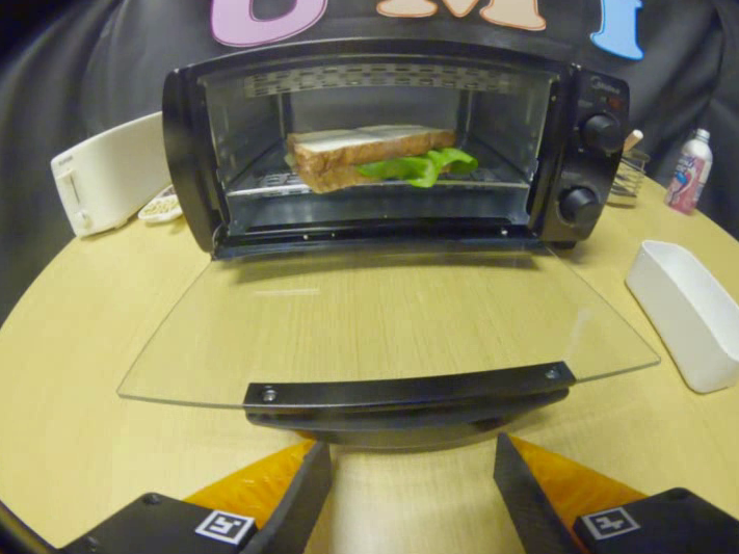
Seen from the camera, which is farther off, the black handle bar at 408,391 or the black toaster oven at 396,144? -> the black toaster oven
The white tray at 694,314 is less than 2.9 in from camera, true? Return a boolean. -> false
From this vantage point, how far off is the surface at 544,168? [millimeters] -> 210 mm
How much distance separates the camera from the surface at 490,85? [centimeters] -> 23.6 cm
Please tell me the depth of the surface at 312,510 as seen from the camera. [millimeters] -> 96 mm
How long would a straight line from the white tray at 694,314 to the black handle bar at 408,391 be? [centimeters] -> 19.4 cm
